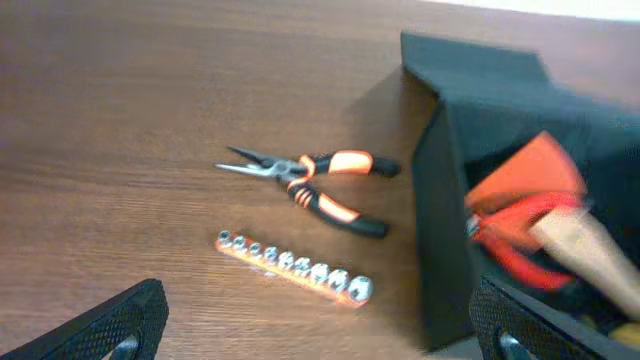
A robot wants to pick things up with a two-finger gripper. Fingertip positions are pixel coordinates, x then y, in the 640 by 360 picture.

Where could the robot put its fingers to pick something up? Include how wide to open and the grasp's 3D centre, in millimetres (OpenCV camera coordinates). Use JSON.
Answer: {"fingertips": [[273, 192], [321, 185]], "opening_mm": 44, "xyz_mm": [-21, 7, 294]}

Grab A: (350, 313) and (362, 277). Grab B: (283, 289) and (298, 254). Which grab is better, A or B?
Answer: B

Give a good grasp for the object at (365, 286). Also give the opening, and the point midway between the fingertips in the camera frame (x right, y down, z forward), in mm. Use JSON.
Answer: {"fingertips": [[280, 293], [300, 250]], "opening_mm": 37, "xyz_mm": [-23, 69, 249]}

